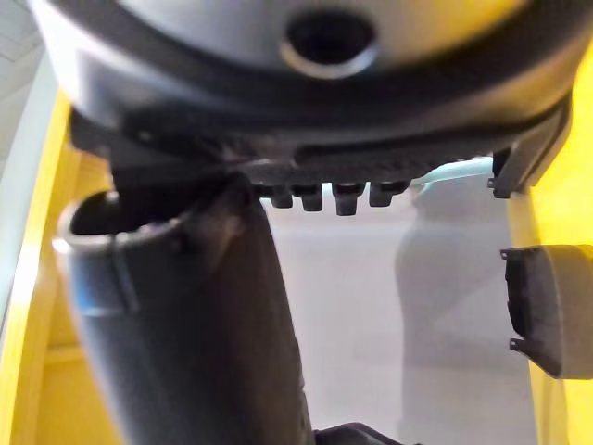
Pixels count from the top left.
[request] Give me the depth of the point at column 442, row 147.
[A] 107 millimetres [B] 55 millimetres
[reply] [B] 55 millimetres
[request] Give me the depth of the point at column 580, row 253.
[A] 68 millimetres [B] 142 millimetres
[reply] [A] 68 millimetres
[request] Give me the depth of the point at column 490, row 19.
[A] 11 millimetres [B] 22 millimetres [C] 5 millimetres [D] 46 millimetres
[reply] [D] 46 millimetres
